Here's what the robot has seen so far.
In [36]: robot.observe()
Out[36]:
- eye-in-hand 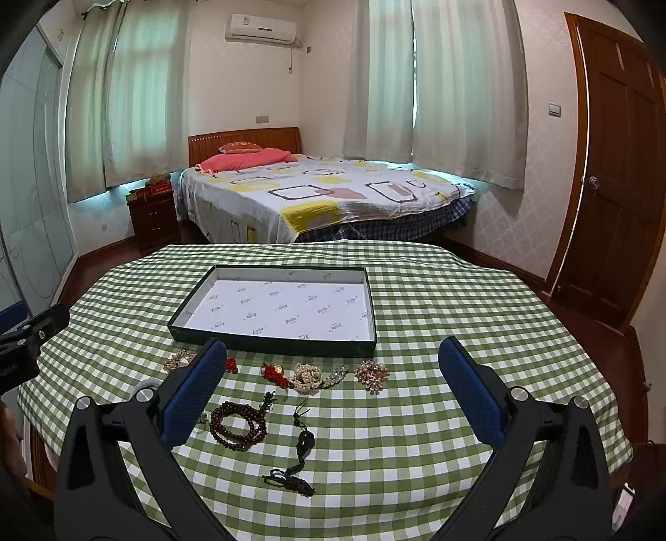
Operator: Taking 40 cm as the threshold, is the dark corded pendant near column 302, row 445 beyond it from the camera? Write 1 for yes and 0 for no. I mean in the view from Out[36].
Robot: 0
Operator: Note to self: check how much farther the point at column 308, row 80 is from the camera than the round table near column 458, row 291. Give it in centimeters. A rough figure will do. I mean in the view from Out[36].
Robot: That's about 194 cm.
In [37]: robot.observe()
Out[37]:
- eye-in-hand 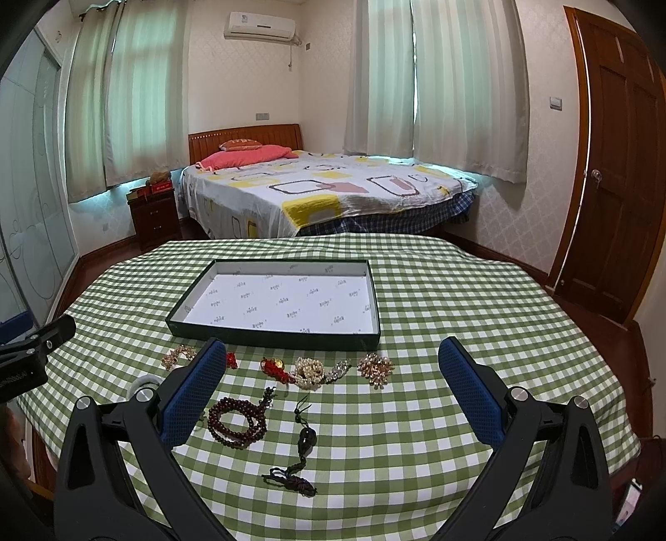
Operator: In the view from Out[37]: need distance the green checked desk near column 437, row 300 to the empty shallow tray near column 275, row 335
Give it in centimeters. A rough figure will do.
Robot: Best guess: 29 cm.
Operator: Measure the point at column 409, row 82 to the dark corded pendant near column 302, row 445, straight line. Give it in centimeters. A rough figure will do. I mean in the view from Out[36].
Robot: Approximately 220 cm.
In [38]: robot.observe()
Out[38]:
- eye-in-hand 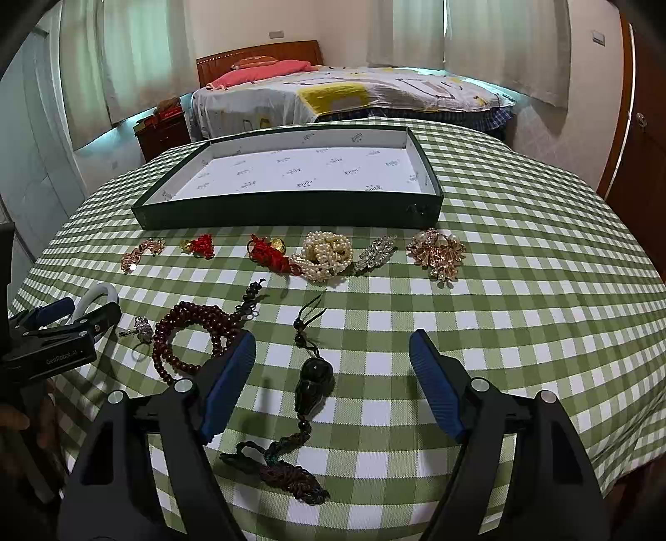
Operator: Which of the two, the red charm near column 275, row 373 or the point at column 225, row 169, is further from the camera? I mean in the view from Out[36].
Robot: The point at column 225, row 169 is deeper.
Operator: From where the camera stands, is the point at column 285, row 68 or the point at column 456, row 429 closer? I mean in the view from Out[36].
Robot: The point at column 456, row 429 is in front.
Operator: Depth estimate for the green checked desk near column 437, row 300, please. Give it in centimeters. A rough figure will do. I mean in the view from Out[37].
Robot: Roughly 44 cm.
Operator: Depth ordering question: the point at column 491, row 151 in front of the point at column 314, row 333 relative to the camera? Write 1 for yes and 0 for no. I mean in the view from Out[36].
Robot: 0
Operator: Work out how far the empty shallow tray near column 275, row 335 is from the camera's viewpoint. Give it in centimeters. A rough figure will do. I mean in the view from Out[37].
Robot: That's 33 cm.
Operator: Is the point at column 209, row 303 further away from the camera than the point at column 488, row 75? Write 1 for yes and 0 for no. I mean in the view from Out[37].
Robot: 0
